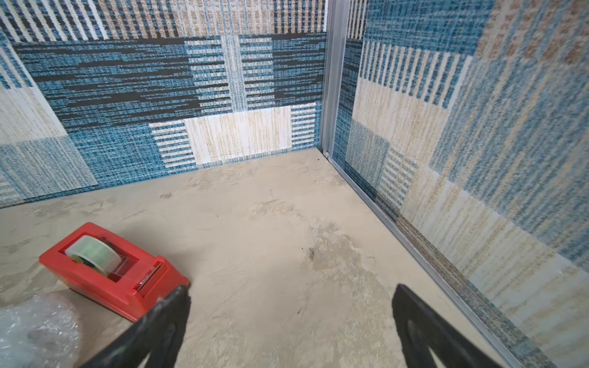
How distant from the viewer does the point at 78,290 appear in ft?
0.86

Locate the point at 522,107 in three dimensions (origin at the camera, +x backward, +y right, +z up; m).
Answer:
(-0.213, 0.240, 0.073)

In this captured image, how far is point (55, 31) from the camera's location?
0.33 m

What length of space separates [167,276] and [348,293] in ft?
0.75

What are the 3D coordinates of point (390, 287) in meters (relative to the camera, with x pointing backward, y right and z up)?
(-0.283, 0.137, -0.134)

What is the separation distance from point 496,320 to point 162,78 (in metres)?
0.66

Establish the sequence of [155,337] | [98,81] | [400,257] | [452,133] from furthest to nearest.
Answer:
[98,81] → [400,257] → [452,133] → [155,337]

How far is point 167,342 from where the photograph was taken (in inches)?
3.19

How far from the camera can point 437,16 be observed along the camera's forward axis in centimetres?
27.0

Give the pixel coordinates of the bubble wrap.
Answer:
(34,331)

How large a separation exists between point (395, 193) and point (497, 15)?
26.7cm

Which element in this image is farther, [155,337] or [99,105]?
[99,105]

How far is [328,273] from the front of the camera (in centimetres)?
29.8

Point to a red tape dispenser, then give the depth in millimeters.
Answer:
(111,270), 241 millimeters

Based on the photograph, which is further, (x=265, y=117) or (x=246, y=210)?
(x=265, y=117)

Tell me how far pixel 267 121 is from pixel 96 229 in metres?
0.38

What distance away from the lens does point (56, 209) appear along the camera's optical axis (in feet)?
1.30

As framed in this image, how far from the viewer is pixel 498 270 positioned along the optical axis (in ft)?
0.86

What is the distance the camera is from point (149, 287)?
0.23 metres
